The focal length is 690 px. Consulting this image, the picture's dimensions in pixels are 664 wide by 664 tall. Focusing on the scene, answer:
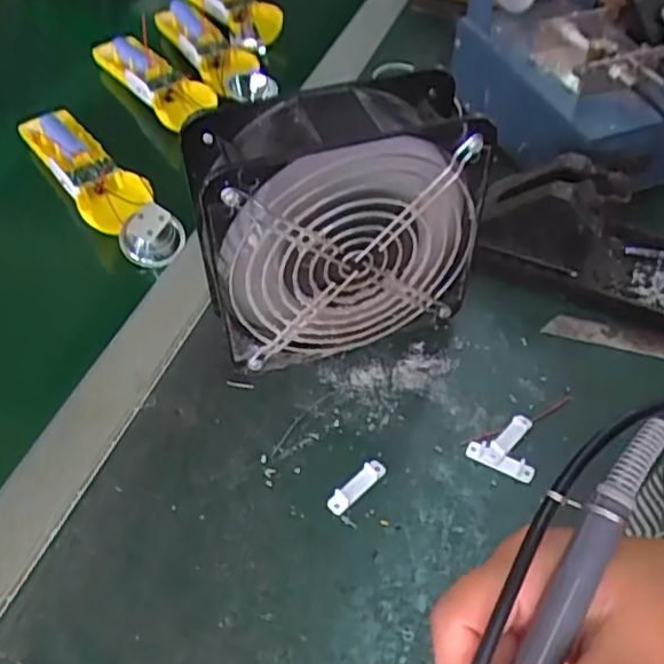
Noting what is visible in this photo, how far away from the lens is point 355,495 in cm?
36.0

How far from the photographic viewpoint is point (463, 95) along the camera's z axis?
58.8 centimetres

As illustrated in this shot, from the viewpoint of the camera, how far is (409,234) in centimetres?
36.6

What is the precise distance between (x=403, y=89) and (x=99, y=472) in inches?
10.23

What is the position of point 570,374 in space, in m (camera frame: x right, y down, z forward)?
(0.145, 0.026, 0.419)

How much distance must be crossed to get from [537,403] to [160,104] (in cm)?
39.6

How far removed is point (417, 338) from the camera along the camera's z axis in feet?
1.416

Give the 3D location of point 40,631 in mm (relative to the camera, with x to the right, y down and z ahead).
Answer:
(-135, 139, 319)

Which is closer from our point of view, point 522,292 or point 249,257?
point 249,257

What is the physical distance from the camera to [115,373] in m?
0.412

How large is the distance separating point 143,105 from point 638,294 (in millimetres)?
447

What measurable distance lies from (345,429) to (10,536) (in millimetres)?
182

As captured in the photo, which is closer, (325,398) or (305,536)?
(305,536)

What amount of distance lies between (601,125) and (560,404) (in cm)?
19.7

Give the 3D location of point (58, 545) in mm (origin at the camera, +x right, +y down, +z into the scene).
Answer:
(-137, 107, 345)

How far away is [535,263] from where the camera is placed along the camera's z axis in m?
0.457

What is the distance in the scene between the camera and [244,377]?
41.0 centimetres

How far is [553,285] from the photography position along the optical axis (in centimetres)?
45.5

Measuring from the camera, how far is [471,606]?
22.3 cm

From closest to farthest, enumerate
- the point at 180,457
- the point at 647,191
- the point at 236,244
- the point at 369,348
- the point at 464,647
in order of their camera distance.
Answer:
1. the point at 464,647
2. the point at 236,244
3. the point at 180,457
4. the point at 369,348
5. the point at 647,191

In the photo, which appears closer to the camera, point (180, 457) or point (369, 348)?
point (180, 457)

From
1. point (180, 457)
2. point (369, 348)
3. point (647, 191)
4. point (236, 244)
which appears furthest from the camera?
point (647, 191)

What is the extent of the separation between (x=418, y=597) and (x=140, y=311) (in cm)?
24.2
